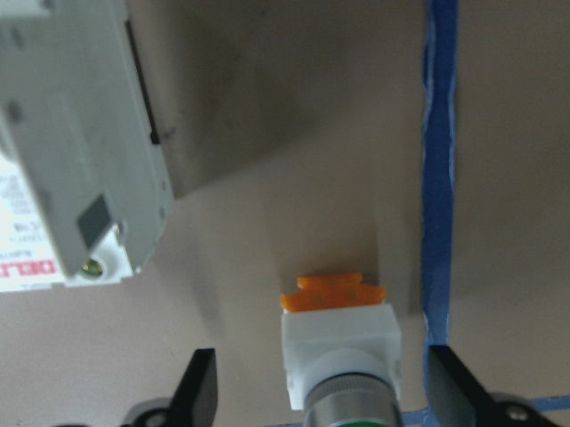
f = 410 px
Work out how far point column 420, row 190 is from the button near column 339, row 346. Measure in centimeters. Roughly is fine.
6 centimeters.
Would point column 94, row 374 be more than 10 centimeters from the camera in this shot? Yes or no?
Yes.
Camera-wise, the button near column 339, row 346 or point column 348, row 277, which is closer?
The button near column 339, row 346.
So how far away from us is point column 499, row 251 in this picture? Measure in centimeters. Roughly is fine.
15 centimeters.
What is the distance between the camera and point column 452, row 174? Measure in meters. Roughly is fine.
0.14 meters.
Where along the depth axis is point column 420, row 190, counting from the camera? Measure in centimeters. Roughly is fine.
14 centimeters.
